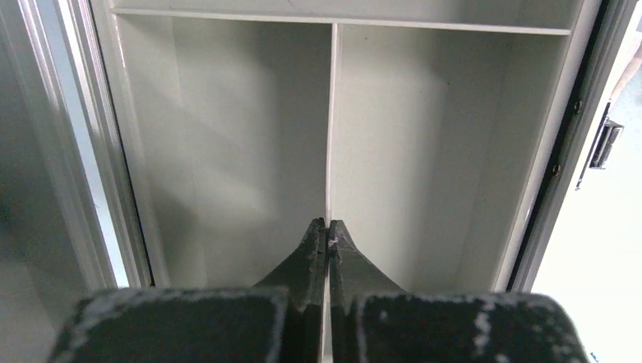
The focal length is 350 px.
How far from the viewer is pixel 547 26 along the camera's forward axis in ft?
0.35

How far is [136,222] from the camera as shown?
0.14 metres

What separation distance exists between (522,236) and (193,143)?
5.47 inches

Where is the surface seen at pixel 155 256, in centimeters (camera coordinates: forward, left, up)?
(15.6, 7.2, -3.3)

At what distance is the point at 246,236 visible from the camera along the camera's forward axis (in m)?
0.18

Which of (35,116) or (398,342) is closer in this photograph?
(398,342)

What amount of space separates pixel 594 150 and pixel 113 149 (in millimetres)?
159

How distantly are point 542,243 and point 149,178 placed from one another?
15.1 centimetres

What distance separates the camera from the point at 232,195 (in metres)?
0.17

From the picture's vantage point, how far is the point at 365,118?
5.88 inches

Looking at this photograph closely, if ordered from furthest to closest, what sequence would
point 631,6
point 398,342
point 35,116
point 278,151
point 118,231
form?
point 278,151 > point 118,231 > point 35,116 > point 631,6 > point 398,342

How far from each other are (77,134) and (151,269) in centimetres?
6.8

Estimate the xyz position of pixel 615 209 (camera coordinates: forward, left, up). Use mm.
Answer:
(237, -205, -20)

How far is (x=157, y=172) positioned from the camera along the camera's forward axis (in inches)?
5.90

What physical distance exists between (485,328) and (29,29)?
132mm

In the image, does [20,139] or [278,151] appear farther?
[278,151]

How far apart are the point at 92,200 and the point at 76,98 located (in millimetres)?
36

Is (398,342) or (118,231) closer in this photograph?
(398,342)

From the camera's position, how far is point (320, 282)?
0.08 m

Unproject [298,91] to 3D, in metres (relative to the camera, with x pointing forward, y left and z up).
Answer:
(0.146, 0.009, 0.037)

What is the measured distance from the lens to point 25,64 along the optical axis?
0.349 feet

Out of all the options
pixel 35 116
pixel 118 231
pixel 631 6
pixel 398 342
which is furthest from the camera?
pixel 118 231

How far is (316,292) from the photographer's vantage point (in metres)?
0.08
